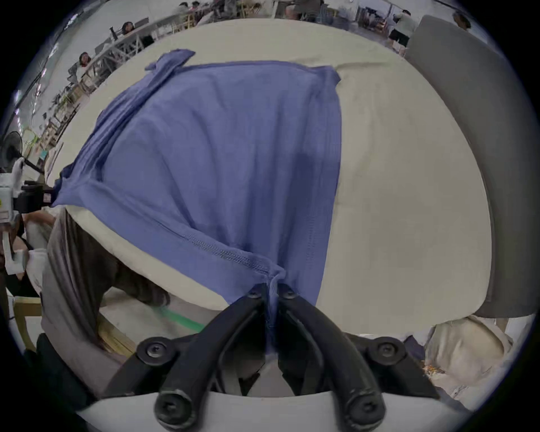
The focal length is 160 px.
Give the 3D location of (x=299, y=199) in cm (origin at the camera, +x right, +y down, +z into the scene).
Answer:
(2.2, -1.2, 11.5)

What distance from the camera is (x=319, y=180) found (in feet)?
0.39

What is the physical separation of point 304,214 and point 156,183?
13.2 cm

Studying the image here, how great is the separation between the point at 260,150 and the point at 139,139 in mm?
145

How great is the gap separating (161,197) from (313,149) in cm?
14.1

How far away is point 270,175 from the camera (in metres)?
0.12

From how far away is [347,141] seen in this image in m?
0.17

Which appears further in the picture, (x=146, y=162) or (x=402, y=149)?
(x=402, y=149)

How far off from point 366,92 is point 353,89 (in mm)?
29

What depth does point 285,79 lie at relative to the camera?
0.458 ft

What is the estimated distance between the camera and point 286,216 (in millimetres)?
113

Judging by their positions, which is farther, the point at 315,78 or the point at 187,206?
the point at 315,78

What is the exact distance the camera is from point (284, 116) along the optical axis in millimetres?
125

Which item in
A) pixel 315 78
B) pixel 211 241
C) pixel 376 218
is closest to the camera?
pixel 211 241

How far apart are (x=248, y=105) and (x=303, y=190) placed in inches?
4.02

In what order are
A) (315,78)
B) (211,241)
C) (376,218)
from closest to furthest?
(211,241) → (376,218) → (315,78)

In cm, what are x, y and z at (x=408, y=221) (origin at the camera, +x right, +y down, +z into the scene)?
(16.7, 0.7, 14.5)

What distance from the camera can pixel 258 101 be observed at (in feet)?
0.43

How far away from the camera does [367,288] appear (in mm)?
146

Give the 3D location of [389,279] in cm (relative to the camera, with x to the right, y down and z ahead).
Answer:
(14.1, 7.5, 14.5)

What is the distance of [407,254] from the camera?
144mm

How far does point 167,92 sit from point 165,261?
0.697 ft

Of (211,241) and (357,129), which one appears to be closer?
(211,241)
